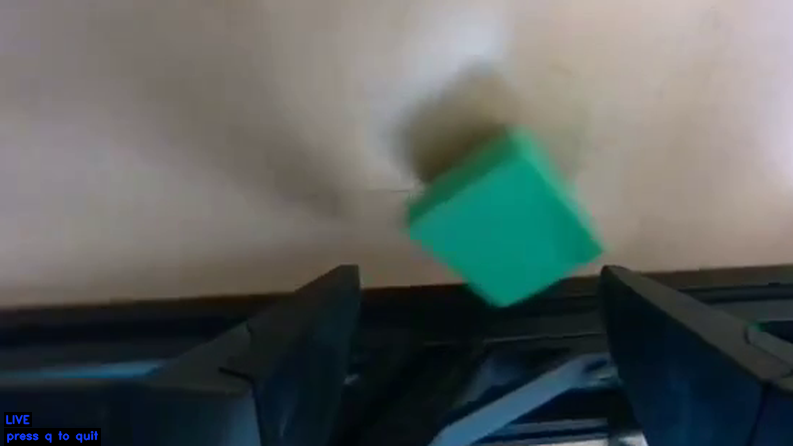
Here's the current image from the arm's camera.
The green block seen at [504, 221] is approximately 3.1 cm in width.
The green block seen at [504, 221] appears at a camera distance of 10.1 cm.
